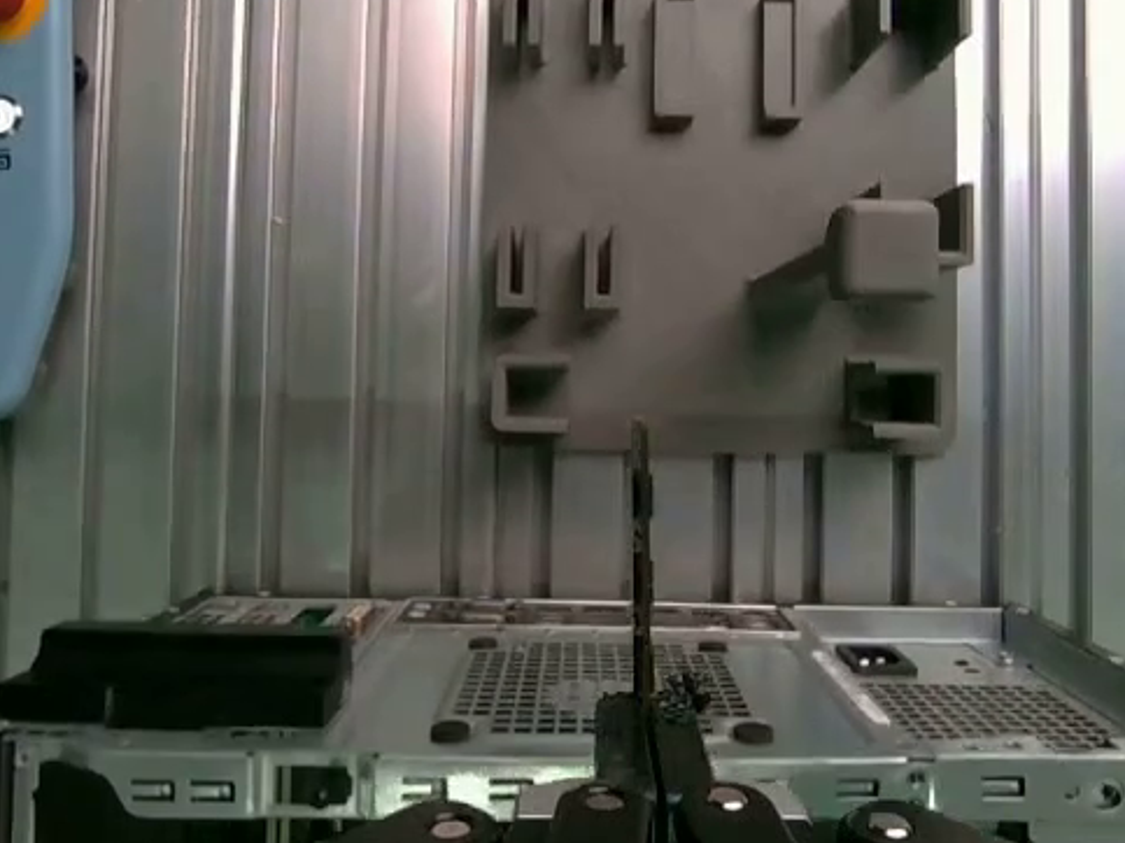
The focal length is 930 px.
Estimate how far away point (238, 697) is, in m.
0.252
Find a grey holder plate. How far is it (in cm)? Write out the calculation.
Position in the image: (685, 115)
Edge pixels: (483, 206), (970, 206)
Apparent span = 970 - 483 = 487 px
True span: about 20.2 cm
Distance = focal length * true span / apparent span = 930 * 20.2 / 487 = 38.6 cm
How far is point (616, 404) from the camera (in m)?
0.401
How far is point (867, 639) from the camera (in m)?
0.389
